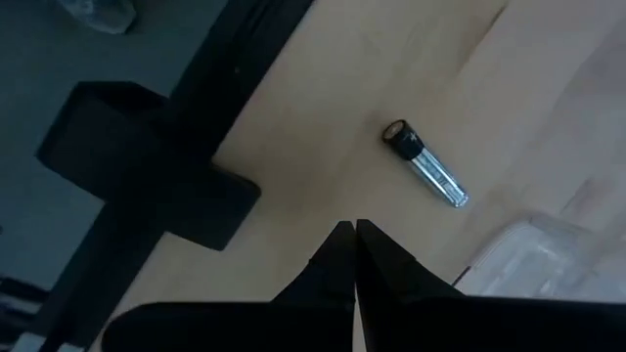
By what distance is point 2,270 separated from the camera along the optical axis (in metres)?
0.10

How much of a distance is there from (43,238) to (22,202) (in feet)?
0.04

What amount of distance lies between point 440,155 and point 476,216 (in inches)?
1.41

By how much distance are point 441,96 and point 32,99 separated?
5.05 inches

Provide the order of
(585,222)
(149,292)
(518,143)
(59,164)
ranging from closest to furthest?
(59,164) → (149,292) → (518,143) → (585,222)

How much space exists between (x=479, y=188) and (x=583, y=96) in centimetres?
5.9

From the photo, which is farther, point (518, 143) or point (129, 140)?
point (518, 143)

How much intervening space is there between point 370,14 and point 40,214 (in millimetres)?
119

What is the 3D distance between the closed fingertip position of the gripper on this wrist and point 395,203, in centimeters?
2.7

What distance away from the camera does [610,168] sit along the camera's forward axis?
15.0 cm

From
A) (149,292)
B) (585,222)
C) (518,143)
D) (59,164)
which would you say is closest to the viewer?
(59,164)

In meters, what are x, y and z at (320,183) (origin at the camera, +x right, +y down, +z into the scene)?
(0.001, 0.002, 0.114)

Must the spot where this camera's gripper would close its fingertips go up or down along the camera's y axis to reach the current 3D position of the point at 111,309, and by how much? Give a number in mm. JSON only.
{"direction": "down", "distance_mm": 26}

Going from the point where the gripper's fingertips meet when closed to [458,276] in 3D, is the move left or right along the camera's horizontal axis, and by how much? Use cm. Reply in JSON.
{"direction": "right", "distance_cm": 5.4}

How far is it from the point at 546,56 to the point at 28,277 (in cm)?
19.8

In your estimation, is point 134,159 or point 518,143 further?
point 518,143

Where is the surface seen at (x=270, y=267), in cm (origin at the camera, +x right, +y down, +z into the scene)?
(-1.7, 3.4, 11.9)

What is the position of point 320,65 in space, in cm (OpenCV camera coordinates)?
(0.1, -3.6, 10.2)

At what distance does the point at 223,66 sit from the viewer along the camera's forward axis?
0.310 ft

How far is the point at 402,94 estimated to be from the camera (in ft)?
0.37

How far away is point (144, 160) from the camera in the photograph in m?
0.09

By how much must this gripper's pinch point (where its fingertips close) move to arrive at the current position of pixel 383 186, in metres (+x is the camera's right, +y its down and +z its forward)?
(0.015, -0.015, 0.012)

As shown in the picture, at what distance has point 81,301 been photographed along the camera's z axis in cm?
10.3

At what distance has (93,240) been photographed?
0.10 metres

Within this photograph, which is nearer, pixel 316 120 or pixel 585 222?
pixel 316 120

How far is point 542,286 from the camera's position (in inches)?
6.42

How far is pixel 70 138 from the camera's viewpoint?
8.4 centimetres
